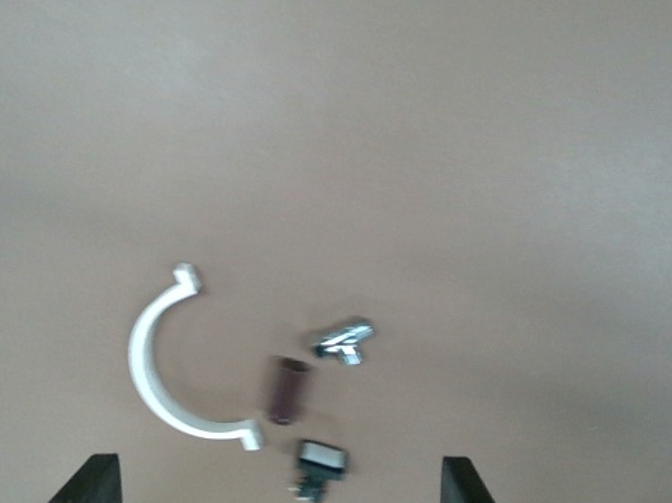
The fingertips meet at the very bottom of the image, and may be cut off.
how far ahead of the gripper tips is the white curved clip at (144, 370) along its axis
Tell me briefly. 38.2 centimeters from the fingertips.
In which direction and by how much should the end effector translate sideways to align with the white curved clip at (144, 370)? Reply in plain English. 16.3 centimeters to the left to line up with the white curved clip at (144, 370).
